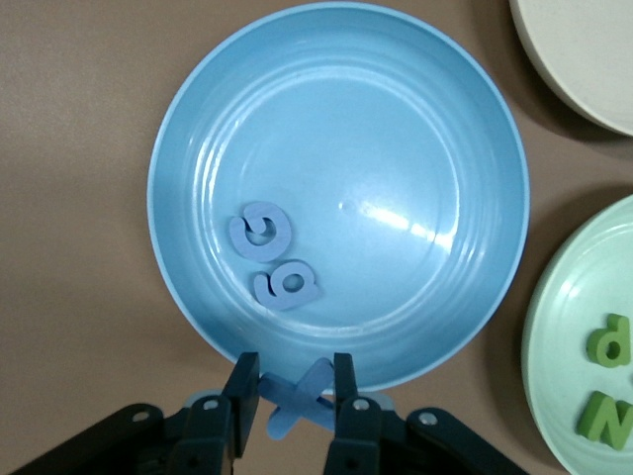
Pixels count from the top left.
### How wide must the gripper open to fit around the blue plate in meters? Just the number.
0.197

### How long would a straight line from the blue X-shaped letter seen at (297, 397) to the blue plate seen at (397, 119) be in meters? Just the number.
0.156

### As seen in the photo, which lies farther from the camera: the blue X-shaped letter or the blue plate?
blue plate

